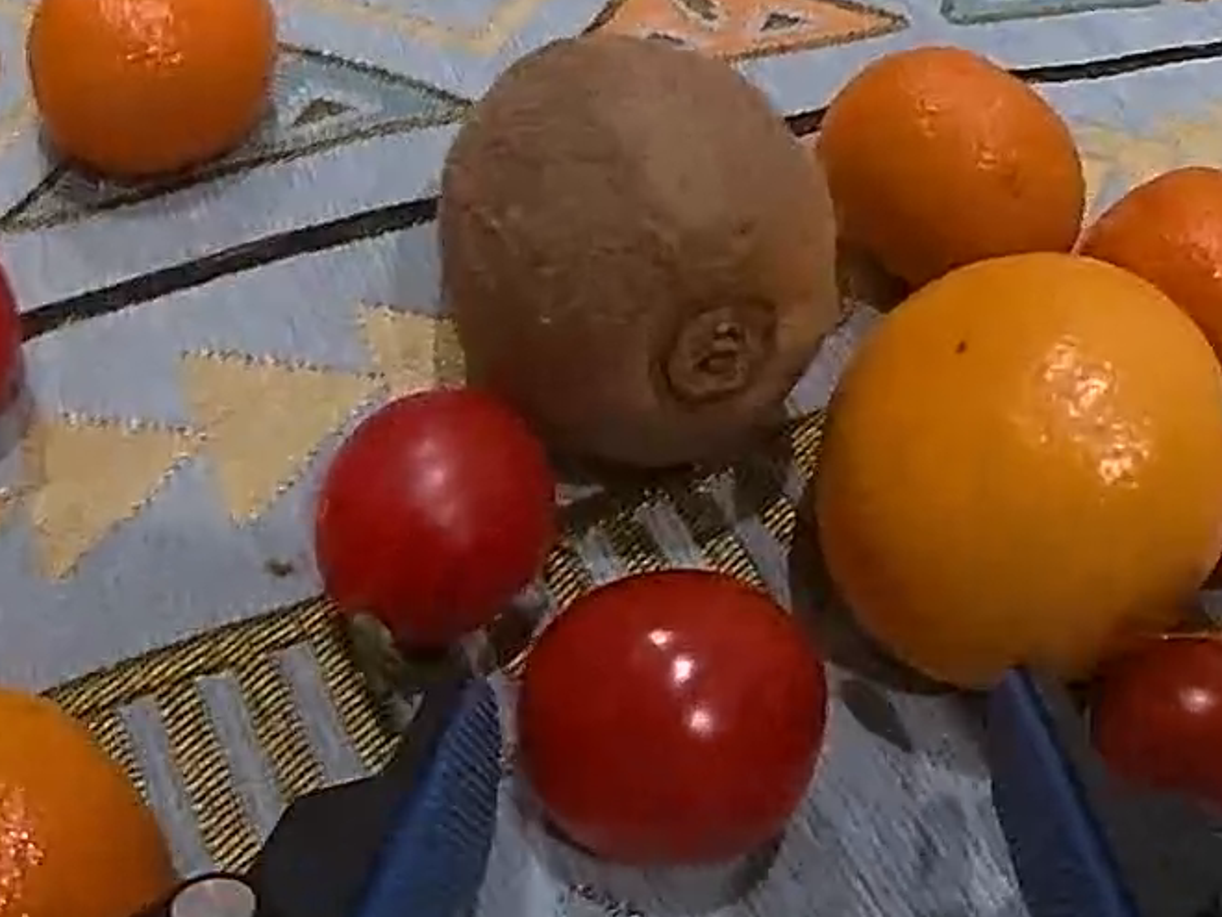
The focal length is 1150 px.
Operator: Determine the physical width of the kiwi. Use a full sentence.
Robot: Side to side, the width of the kiwi is about 47 mm.
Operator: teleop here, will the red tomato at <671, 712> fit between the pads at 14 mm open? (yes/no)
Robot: no
